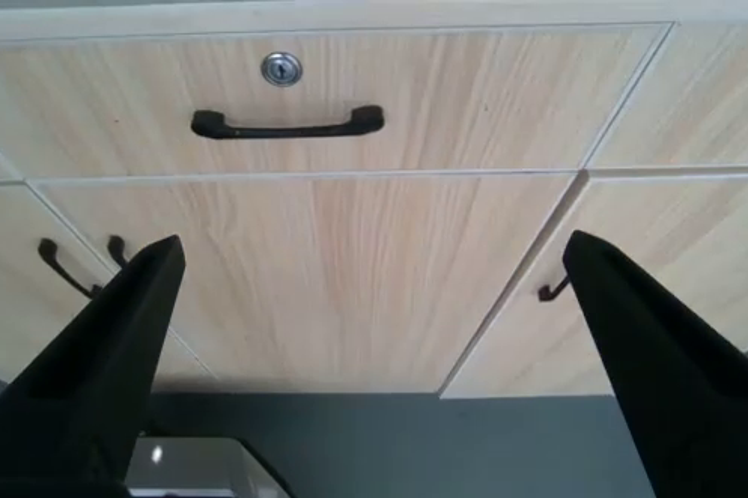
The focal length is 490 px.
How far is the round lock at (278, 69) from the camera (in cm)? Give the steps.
True size ≈ 2.5 cm
Edge pixels: (261, 69), (301, 69)
Apparent size = 301 − 261 = 40 px
Depth = focal length × true size ÷ apparent size = 490 × 2.5 ÷ 40 = 30.6 cm
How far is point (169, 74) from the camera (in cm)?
29.8
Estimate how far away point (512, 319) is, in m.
0.675
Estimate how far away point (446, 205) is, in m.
0.432
